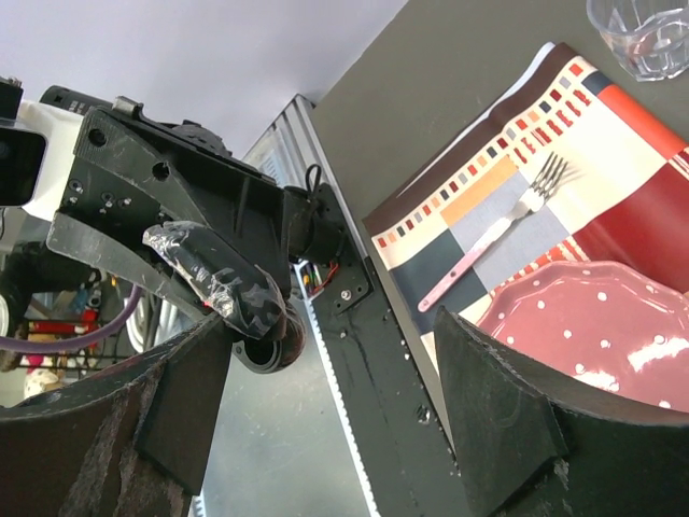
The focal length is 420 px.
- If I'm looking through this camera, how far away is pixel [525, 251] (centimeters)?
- 42.3 centimetres
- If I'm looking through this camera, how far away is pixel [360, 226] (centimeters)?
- 58.5 centimetres
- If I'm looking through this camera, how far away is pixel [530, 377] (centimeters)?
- 8.8 centimetres
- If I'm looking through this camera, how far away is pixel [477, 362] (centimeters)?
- 10.3 centimetres
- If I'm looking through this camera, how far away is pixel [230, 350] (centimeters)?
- 14.4 centimetres
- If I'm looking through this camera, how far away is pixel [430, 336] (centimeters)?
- 47.5 centimetres
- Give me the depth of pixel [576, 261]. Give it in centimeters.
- 37.4 centimetres
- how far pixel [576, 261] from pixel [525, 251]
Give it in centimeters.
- 5.5 centimetres
